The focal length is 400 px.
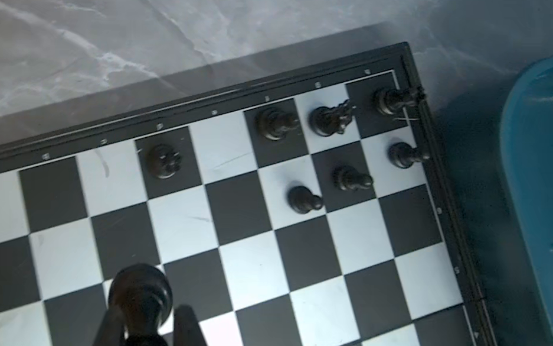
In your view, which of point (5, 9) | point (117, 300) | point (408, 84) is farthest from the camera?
point (408, 84)

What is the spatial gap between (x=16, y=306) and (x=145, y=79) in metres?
0.150

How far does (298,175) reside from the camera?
0.270m

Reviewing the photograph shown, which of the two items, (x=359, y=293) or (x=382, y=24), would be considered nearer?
(x=359, y=293)

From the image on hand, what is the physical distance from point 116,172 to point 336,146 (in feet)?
0.464

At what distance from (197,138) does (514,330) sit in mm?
213

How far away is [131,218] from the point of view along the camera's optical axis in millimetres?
230

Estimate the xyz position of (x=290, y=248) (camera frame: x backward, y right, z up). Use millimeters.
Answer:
(-268, 5, -42)

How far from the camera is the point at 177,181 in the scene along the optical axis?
9.48 inches

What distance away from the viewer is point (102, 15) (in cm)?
23.8

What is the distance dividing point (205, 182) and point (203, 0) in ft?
0.391

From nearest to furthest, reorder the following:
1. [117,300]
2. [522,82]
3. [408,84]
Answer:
[117,300]
[522,82]
[408,84]

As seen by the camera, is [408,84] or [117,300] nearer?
[117,300]

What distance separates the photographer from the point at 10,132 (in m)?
0.218

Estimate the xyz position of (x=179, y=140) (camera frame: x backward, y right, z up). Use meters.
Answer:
(-0.241, -0.059, 0.018)

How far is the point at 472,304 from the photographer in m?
0.314

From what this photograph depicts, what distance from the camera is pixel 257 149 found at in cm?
26.0

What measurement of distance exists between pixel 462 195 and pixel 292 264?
11.9cm

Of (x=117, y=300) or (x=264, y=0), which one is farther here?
(x=264, y=0)

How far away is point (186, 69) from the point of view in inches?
10.30

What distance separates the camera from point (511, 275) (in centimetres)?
29.0

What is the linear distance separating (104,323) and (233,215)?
0.560 ft

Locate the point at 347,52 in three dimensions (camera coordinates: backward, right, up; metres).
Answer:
(-0.306, 0.048, 0.082)
